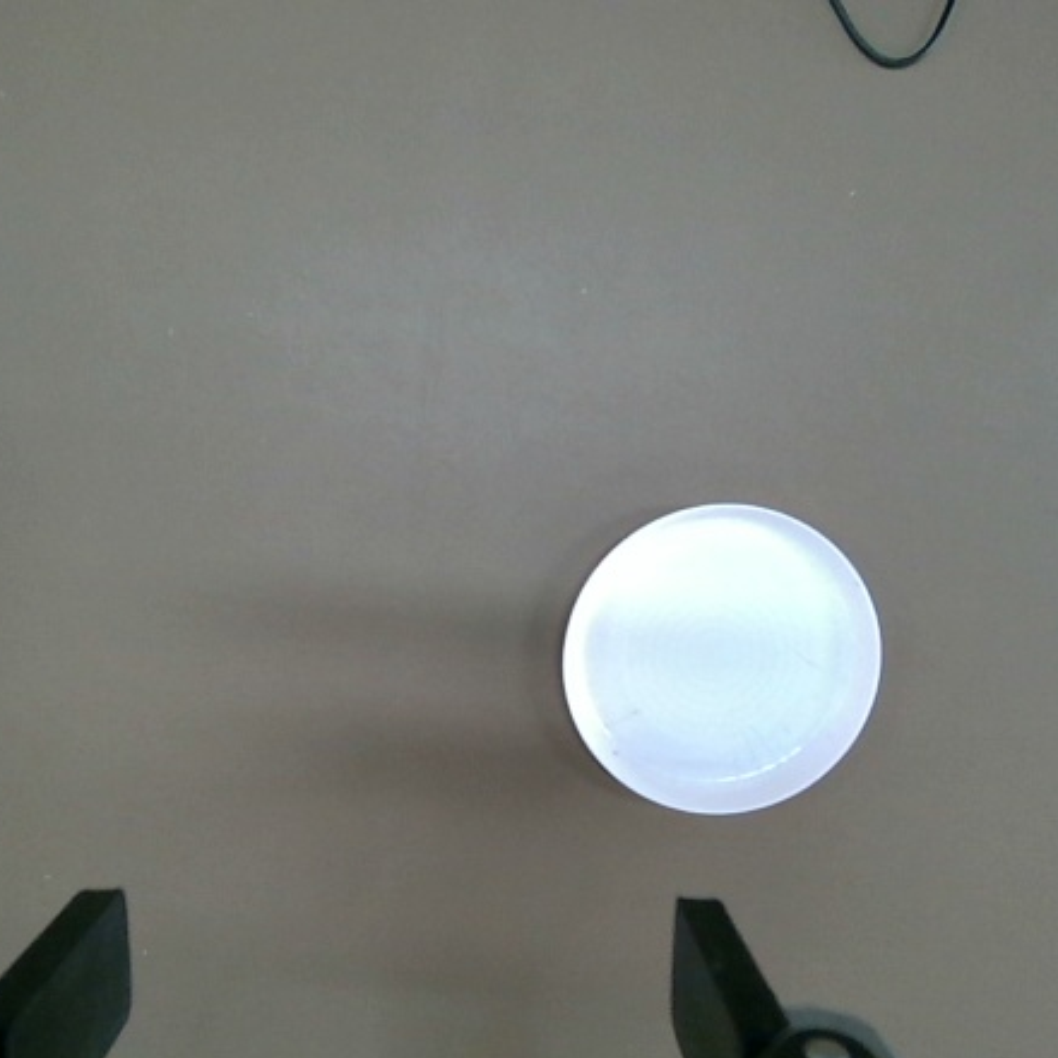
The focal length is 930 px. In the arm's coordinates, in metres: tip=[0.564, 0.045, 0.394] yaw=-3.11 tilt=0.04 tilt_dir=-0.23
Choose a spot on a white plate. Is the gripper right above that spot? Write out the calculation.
White plate: at (722, 660)
Spot straight below the gripper: (468, 609)
Error right in the image ≈ 0.152 m
Error up in the image ≈ -0.032 m
Image right, in the arm's axes = (cos(yaw), sin(yaw)) = (cos(-3.11), sin(-3.11)) = (-1.000, -0.032)
Image up, in the arm's axes = (-sin(yaw), cos(yaw)) = (0.032, -1.000)
Move = error right · image right + error up · image up = 0.152 · (-1.000, -0.032) + (-0.032) · (0.032, -1.000) = (-0.153, 0.027) m
Goal = tip + move = (0.564, 0.045) + (-0.153, 0.027) = (0.411, 0.072) m
Length of the move = √((-0.153)² + 0.027²) = 0.155 m
Lined up (within 0.02 m)? 0.155 ≥ 0.02, so no
